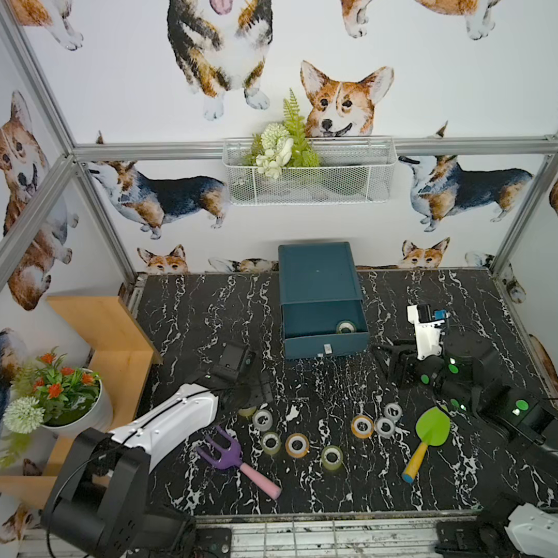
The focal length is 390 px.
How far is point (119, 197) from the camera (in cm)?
105.7
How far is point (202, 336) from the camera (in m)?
1.094
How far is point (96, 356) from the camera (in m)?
0.977
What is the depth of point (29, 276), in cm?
79.5
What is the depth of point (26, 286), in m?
0.783
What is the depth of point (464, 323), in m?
1.117
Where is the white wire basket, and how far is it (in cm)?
(350, 170), 86.3 cm
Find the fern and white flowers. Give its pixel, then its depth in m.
(286, 145), 0.791 m
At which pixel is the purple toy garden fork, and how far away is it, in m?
(230, 454), 0.874 m
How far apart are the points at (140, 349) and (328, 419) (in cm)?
49.1
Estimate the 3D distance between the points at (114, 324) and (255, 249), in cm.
49.5
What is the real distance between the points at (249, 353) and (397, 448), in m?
0.421
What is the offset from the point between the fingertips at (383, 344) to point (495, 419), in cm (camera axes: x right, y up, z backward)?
10.5, -8.0, 21.2
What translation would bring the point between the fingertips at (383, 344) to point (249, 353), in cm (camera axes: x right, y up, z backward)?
-25.5, -1.9, -0.1
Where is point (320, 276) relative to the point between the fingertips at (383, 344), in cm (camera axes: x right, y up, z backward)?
-11.0, 14.2, -19.1
